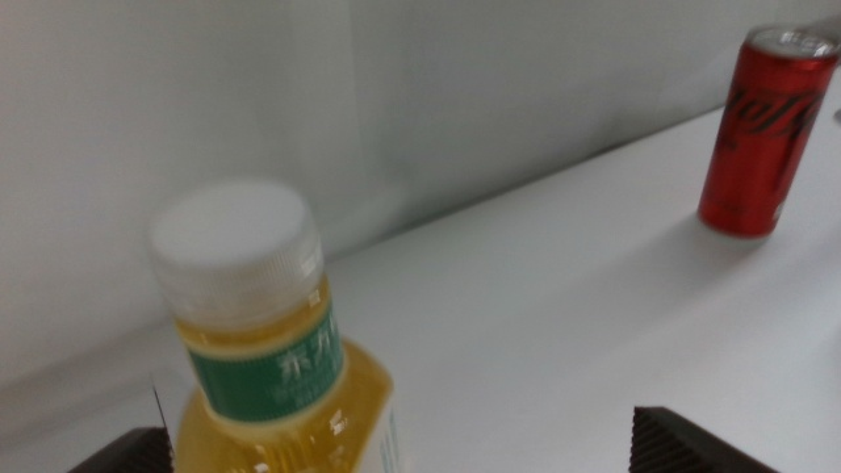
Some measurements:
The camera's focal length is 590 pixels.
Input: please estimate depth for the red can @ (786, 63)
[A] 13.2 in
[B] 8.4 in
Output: [A] 13.2 in
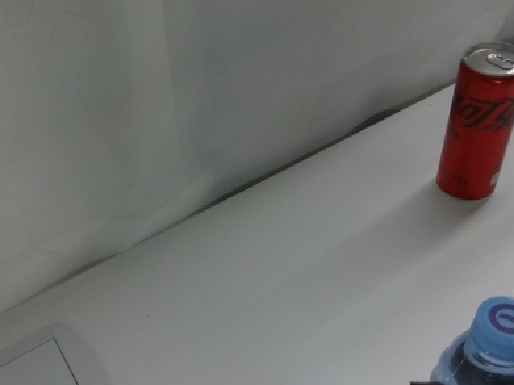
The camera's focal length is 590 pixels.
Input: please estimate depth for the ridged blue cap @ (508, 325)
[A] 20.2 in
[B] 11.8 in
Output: [B] 11.8 in
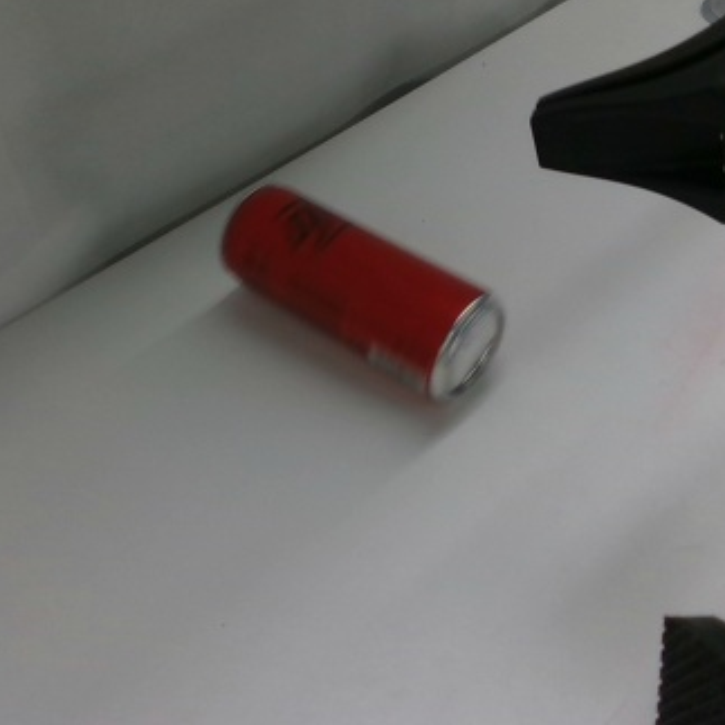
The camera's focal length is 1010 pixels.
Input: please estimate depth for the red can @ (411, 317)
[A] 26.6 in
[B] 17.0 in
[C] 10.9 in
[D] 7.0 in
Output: [B] 17.0 in
